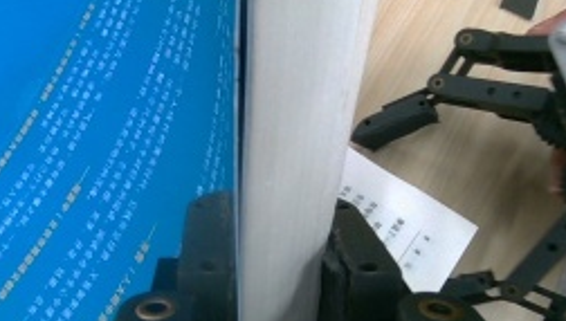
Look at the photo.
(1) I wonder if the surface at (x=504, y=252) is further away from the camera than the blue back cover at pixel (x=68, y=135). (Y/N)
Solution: Y
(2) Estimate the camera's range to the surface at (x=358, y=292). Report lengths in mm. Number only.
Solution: 77
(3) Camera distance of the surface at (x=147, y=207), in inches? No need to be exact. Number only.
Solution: 9
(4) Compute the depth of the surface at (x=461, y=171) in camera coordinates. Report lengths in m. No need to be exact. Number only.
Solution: 0.28
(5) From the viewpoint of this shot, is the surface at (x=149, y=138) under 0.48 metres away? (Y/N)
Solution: Y
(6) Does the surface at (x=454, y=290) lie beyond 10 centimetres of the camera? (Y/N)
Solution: Y
